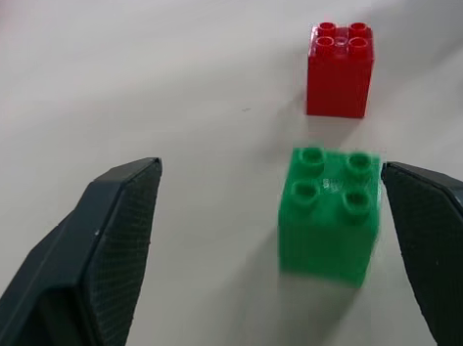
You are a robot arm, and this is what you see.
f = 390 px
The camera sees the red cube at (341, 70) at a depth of 190 millimetres.
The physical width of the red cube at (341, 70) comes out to 31 millimetres.
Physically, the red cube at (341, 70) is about 47 millimetres in length.
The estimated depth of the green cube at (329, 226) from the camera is 121 millimetres.
